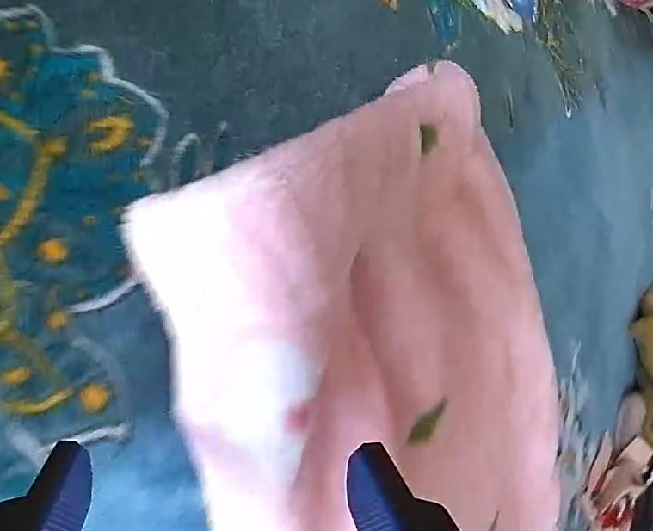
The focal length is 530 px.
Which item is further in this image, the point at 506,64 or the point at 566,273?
the point at 566,273

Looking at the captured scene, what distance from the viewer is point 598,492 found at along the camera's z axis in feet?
1.688

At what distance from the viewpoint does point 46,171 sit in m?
0.127

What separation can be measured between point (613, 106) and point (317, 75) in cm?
60.4

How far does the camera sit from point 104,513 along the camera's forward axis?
0.134 m

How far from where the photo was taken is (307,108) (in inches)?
8.13

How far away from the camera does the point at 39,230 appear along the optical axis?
125 mm

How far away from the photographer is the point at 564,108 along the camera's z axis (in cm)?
46.1

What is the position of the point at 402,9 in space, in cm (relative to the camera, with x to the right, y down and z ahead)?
(4.8, -14.1, 27.0)

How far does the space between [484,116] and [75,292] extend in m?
0.280

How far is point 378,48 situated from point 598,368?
16.66 inches

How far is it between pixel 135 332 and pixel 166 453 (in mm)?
40

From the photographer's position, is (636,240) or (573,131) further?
(636,240)

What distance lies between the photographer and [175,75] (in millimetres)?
161

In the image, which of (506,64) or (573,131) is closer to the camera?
(506,64)

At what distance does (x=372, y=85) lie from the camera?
0.240 m

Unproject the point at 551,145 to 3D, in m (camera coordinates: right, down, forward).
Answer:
(0.197, -0.103, 0.420)

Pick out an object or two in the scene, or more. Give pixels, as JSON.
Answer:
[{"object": "fluffy pink garment", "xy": [378, 326]}]
